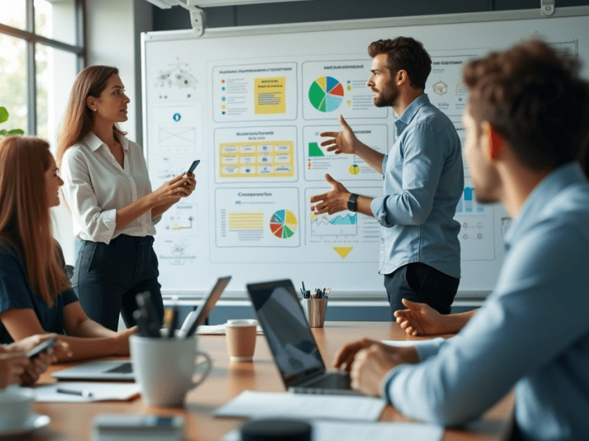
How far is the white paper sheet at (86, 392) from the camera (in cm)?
138.5
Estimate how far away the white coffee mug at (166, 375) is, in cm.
125.9
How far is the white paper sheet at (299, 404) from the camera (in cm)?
123.7
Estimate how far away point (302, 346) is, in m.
1.50
